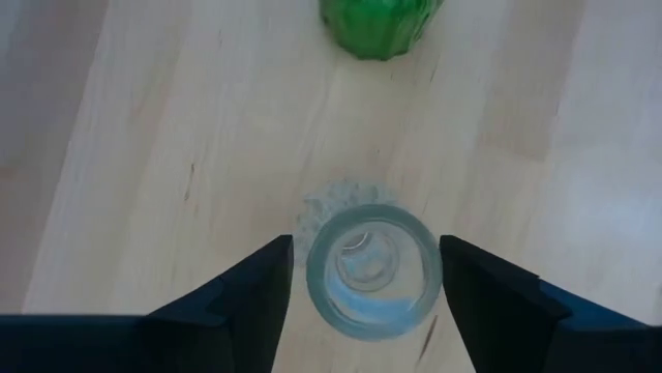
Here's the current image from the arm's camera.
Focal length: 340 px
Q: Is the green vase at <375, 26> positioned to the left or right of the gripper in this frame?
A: Right
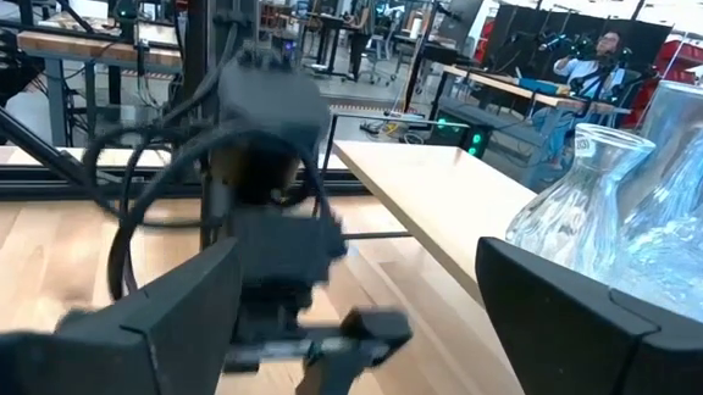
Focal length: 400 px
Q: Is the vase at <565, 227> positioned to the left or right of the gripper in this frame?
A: Right
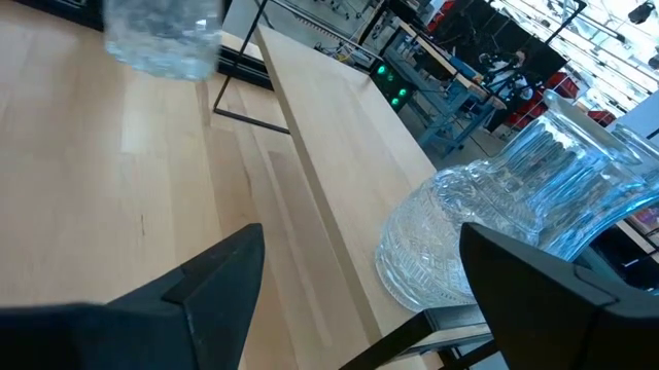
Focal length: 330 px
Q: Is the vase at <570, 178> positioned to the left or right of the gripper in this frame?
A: Right
